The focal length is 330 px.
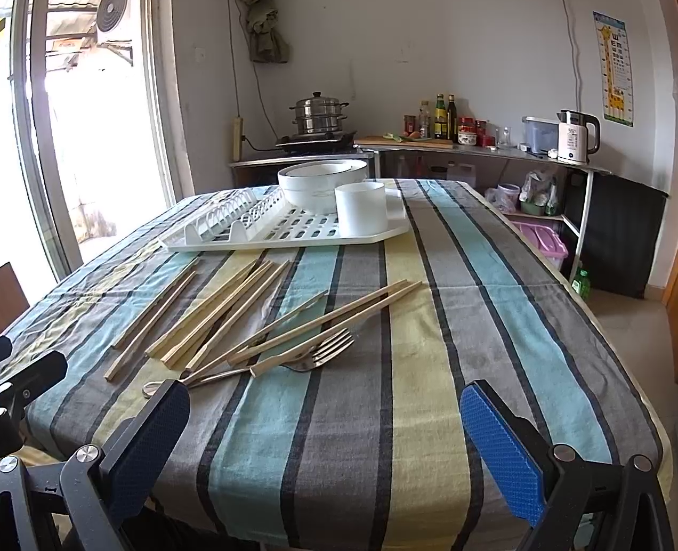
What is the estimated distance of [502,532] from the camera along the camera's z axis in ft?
0.411

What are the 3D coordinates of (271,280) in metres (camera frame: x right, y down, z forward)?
(-0.074, 0.005, 0.353)

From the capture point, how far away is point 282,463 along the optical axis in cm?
16.0

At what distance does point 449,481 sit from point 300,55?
80.86 inches

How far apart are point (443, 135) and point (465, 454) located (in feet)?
5.637

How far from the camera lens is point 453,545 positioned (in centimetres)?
13.0

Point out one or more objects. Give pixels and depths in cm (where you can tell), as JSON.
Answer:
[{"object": "white drying rack", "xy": [282, 232]}, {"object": "white cup", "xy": [361, 209], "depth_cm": 41.3}, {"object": "metal fork", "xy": [320, 355], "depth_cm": 24.3}, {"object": "counter", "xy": [463, 147], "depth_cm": 132.0}, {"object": "kettle", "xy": [575, 135], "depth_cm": 102.6}]

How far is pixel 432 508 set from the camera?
134mm

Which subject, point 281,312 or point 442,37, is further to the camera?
point 442,37

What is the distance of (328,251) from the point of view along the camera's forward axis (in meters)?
0.416

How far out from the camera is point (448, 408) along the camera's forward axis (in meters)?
0.190

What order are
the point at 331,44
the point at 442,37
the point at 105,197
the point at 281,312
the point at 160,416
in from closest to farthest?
the point at 160,416
the point at 281,312
the point at 442,37
the point at 331,44
the point at 105,197

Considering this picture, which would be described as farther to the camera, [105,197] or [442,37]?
[105,197]

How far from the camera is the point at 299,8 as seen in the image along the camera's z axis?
146.2 cm

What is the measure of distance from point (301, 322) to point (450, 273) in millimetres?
176

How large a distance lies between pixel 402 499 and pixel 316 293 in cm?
21.5

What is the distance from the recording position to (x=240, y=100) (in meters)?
1.516

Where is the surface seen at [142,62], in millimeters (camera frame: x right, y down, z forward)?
(-865, -983, 1046)
